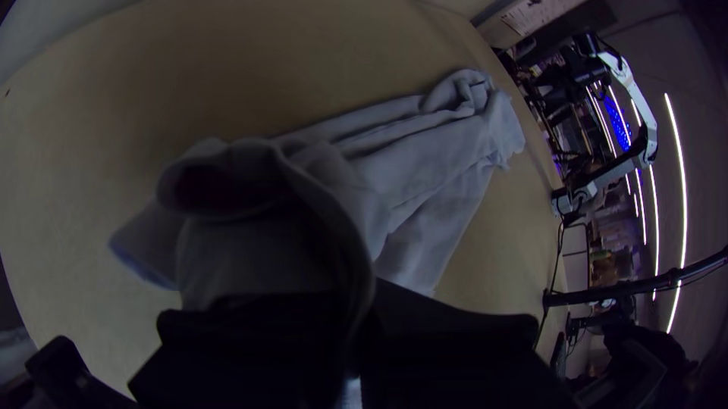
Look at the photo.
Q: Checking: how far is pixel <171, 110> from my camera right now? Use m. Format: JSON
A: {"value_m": 0.157}
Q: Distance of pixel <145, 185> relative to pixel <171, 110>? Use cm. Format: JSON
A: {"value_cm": 6.3}
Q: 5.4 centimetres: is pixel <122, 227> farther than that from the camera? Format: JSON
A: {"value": true}
